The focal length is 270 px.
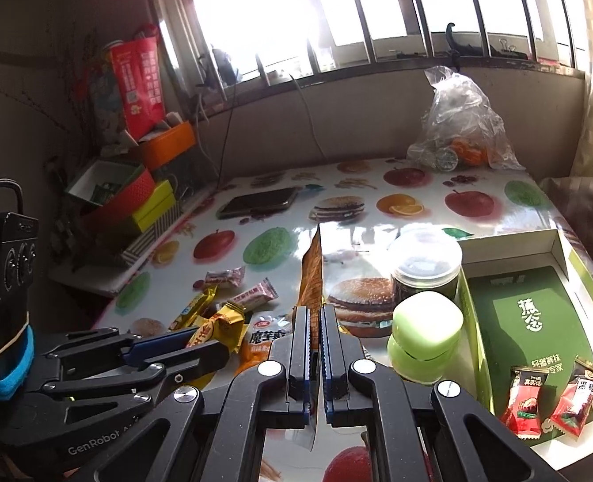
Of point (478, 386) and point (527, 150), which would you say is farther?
point (527, 150)

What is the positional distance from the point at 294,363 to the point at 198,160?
0.794m

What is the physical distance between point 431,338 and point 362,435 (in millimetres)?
95

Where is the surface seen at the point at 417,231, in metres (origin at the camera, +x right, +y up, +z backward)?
(0.120, 0.010, -0.250)

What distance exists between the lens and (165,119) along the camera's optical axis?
66.7 centimetres

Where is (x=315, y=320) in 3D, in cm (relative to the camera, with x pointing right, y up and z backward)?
(0.8, -3.5, -11.7)

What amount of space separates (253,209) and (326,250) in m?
0.221

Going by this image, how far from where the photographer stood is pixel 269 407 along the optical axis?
6.7 cm

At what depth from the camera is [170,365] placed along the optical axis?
0.123 meters

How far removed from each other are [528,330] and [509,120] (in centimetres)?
54.4

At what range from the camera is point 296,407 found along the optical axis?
0.221ft

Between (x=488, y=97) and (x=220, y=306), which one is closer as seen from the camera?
(x=220, y=306)

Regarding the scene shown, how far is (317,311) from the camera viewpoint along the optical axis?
4.76 inches

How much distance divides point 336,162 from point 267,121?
0.213 metres

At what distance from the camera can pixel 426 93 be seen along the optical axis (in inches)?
19.70

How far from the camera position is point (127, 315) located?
0.376 m

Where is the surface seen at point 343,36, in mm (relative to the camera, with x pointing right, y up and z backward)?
(113, 523, -547)

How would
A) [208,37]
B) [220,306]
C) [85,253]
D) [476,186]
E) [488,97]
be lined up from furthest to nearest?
[85,253] → [208,37] → [488,97] → [476,186] → [220,306]

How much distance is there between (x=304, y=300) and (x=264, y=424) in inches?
3.03

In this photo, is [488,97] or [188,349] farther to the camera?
[488,97]

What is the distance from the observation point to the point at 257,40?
578 millimetres

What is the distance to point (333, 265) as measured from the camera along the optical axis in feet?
1.114

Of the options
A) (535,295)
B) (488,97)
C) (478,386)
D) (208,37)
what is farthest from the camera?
(208,37)
